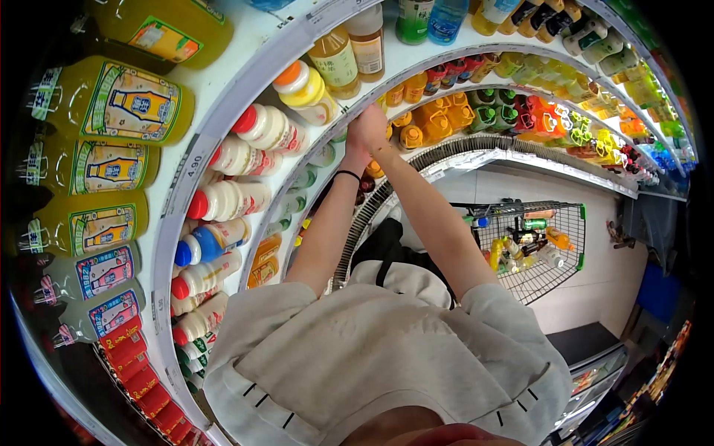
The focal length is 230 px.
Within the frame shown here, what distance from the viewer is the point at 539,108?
70.7 centimetres

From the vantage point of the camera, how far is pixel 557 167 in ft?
3.144

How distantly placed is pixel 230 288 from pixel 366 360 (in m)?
0.434

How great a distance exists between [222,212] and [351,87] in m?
0.302

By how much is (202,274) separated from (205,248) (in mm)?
69

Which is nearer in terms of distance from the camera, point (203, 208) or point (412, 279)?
point (203, 208)

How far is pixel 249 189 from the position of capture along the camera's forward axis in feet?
1.208

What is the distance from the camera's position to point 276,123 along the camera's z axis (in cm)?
28.6

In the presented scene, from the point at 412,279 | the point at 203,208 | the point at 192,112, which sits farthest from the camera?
the point at 412,279

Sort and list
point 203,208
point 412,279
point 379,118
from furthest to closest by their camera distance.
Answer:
point 412,279, point 379,118, point 203,208

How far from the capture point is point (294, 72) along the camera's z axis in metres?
0.223

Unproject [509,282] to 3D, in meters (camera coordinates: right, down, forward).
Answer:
(0.824, 0.323, 0.998)

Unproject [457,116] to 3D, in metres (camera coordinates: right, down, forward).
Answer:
(0.405, -0.423, 0.778)

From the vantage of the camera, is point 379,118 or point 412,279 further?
point 412,279

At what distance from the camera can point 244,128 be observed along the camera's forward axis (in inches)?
9.65

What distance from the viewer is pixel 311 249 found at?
1.413 feet

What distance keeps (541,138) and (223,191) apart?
1337mm

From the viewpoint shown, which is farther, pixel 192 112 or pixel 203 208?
pixel 203 208

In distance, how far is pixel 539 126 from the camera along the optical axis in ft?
2.362

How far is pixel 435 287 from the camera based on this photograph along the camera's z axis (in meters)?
0.540

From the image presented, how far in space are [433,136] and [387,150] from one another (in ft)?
1.626

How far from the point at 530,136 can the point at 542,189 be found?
0.735 m

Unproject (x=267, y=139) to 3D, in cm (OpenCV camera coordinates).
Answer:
(-12.4, -11.5, 28.9)
